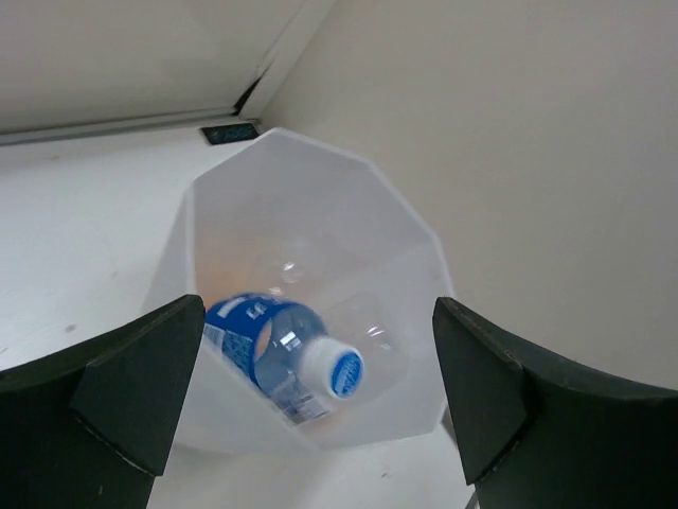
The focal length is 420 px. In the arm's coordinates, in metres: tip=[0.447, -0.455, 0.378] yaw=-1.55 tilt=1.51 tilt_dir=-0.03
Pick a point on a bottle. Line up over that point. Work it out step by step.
Bottle: at (279, 341)
Going straight down, the gripper lands at: (226, 365)
Gap right in the picture ≈ 0.063 m
Gap up in the picture ≈ 0.051 m
Picture right, in the arm's axes = (cos(yaw), sin(yaw)) = (cos(-1.55), sin(-1.55)) = (0.021, -1.000)
Picture up, in the arm's axes = (-sin(yaw), cos(yaw)) = (1.000, 0.021)
Move = gap right × picture right + gap up × picture up = 0.063 × (0.021, -1.000) + 0.051 × (1.000, 0.021) = (0.052, -0.062) m
Goal = tip + move = (0.447, -0.455) + (0.052, -0.062) = (0.499, -0.517) m
Distance to move = √(0.052² + (-0.062)²) = 0.081 m
Lined up before moving (within 0.02 m)? 0.081 ≥ 0.02, so no
